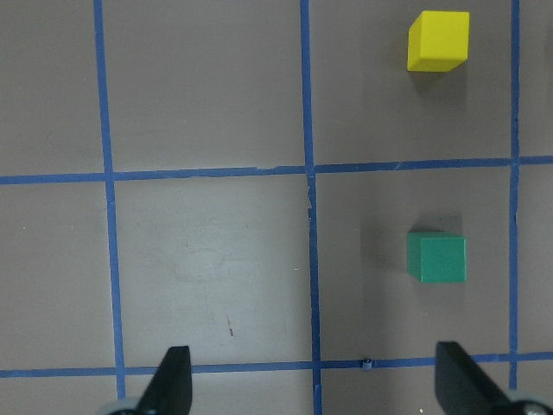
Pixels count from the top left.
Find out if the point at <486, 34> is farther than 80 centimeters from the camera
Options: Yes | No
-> No
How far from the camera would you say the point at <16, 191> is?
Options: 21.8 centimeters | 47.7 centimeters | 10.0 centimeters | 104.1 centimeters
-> 47.7 centimeters
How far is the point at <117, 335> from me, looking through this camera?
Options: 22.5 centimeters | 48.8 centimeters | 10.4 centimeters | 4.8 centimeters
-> 48.8 centimeters
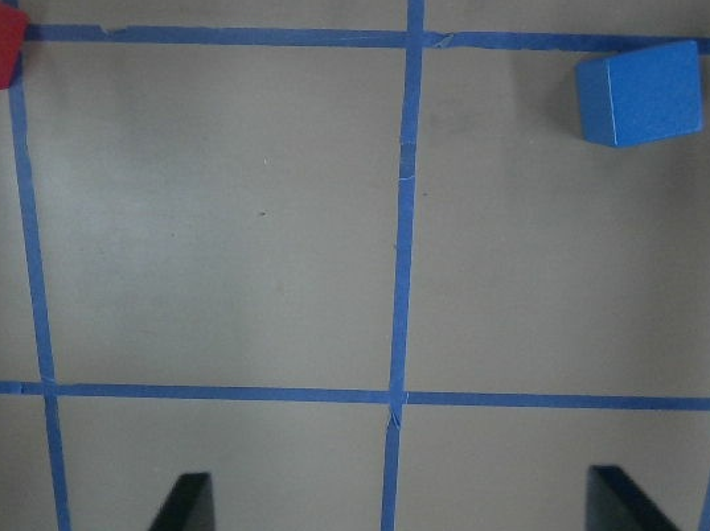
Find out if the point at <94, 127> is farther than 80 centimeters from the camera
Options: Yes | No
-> No
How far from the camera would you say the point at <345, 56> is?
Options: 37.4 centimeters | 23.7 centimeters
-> 37.4 centimeters
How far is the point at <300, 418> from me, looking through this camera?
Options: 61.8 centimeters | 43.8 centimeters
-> 43.8 centimeters
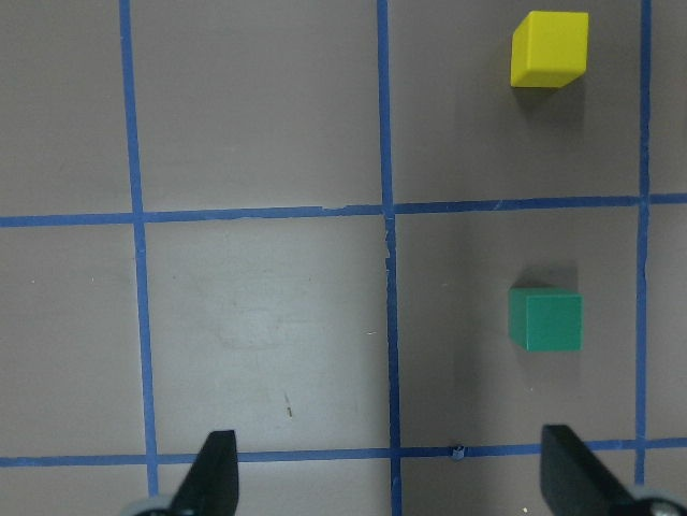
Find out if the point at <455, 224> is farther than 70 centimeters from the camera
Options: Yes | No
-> No
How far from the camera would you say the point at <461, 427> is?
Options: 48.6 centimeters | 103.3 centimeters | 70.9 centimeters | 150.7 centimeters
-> 48.6 centimeters
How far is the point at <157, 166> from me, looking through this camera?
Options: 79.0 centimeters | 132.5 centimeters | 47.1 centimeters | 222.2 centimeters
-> 47.1 centimeters
